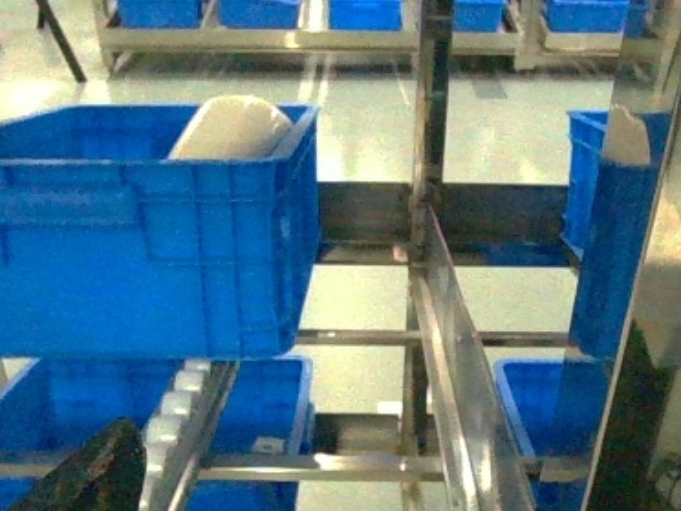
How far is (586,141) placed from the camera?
2.961 ft

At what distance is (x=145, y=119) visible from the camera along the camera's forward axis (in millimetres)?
972

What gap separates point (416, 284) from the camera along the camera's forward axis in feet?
2.784

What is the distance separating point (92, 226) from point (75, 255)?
2.8 centimetres

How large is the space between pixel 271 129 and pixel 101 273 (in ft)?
1.123

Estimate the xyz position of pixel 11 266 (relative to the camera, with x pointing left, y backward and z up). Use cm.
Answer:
(24.6, -57.3, -0.9)

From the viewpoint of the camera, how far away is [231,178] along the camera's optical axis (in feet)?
1.782

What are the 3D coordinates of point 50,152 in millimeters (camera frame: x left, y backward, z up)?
(339, -898, 120)

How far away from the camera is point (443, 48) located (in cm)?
91.1

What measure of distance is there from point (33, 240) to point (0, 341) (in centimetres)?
8.9

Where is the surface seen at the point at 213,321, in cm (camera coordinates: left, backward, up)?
(9.9, -59.0, -5.2)

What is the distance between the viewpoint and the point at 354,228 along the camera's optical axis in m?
1.000

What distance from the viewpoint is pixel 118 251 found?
1.863 ft

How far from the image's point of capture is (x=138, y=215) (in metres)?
0.556

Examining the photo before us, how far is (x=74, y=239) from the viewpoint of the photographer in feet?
1.854
